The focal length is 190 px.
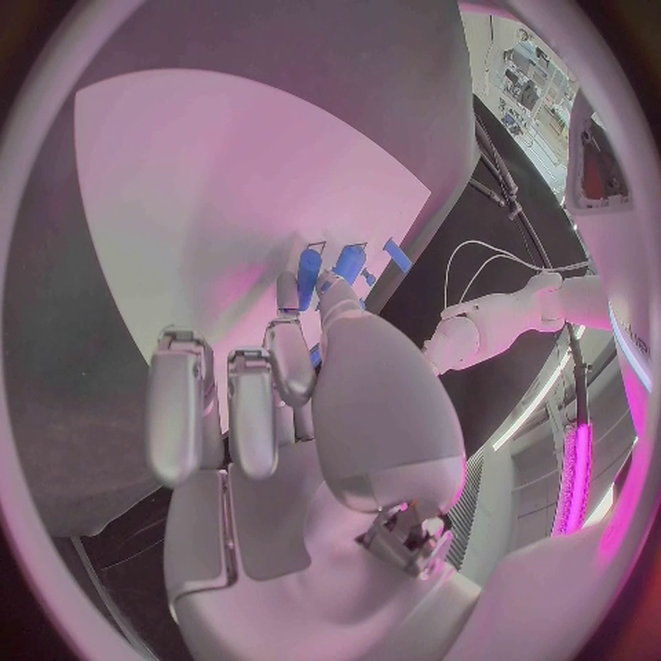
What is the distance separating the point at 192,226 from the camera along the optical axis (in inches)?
2.55

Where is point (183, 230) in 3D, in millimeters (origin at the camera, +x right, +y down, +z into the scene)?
(-61, -35, 63)

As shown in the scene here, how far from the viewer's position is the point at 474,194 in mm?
459

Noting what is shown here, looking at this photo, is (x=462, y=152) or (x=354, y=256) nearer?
(x=354, y=256)

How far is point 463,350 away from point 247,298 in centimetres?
37.2

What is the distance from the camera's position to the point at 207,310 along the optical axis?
103 mm

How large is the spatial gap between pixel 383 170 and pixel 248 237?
0.121m

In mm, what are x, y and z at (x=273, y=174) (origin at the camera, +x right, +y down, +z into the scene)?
(-25, -61, 77)

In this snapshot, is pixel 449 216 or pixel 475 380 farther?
pixel 475 380

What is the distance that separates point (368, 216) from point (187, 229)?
0.508ft

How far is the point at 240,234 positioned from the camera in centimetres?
8.8

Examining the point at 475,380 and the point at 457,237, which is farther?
the point at 475,380

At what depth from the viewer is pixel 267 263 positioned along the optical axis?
0.118 metres

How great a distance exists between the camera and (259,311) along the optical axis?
14.8 cm

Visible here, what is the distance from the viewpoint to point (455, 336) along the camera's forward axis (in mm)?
306

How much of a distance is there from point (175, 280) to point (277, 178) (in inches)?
2.57

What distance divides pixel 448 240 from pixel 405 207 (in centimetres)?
52.1

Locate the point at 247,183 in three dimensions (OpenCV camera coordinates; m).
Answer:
(-0.035, -0.054, 0.071)

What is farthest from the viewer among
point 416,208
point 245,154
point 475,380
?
point 475,380

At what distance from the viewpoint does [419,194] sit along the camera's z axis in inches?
8.59

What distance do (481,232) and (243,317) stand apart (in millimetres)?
765

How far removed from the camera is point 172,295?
77 millimetres

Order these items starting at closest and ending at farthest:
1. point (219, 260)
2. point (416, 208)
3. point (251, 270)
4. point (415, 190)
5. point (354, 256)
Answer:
point (219, 260)
point (251, 270)
point (354, 256)
point (415, 190)
point (416, 208)
